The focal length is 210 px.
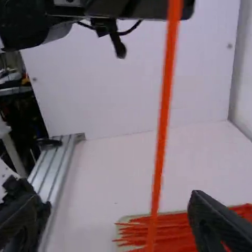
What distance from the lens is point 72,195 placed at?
623 mm

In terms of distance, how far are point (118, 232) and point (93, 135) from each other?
475 mm

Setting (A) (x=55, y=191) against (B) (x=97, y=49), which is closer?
(A) (x=55, y=191)

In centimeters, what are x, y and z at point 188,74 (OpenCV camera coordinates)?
(23.8, -19.5, 80.3)

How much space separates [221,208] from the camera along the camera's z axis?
7.5 centimetres

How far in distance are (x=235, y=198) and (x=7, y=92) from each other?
67.09 inches

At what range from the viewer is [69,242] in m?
0.487

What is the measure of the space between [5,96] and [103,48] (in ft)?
4.294

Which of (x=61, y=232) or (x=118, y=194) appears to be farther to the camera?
(x=118, y=194)

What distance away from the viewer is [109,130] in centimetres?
88.9

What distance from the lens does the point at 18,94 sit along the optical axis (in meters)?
1.656

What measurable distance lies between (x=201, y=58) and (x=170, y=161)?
1.312 feet

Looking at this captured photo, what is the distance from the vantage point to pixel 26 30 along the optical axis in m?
0.199

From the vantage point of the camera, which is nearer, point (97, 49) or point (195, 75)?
point (97, 49)

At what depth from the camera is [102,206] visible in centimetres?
57.6

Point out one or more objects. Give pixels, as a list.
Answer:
- tie (164,115)

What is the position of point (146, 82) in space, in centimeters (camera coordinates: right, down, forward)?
(7.7, -16.7, 80.3)

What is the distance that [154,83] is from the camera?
80.7 cm
